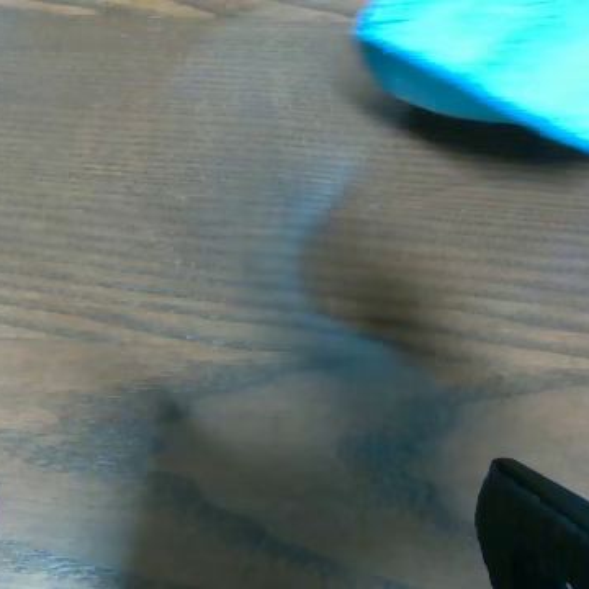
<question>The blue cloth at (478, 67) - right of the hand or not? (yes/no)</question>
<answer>yes</answer>
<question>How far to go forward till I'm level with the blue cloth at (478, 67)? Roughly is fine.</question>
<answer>approx. 12 cm</answer>
